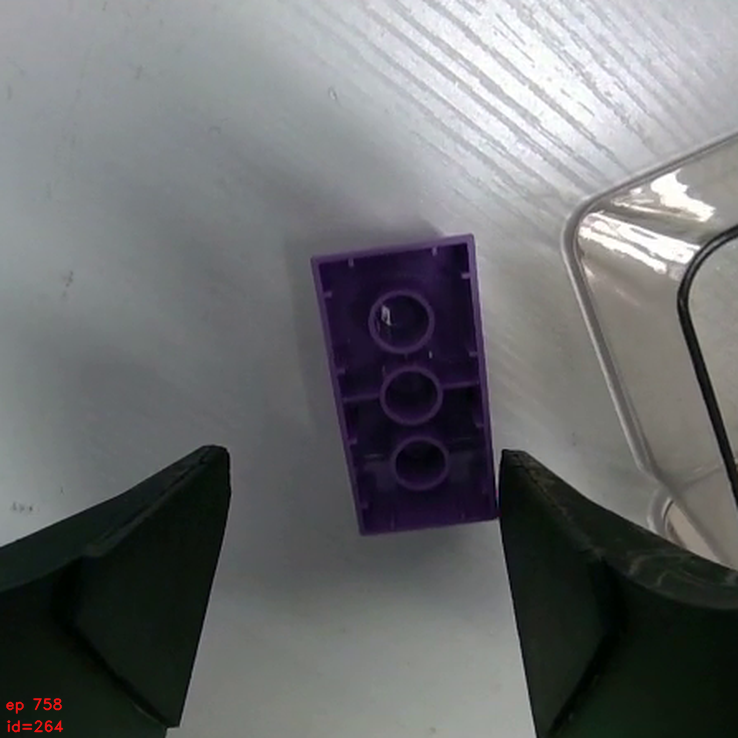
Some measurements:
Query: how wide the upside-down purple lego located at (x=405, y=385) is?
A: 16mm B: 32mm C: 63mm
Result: B
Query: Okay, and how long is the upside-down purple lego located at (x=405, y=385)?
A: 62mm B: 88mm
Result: A
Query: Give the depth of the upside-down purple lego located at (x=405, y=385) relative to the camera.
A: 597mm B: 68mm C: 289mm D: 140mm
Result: D
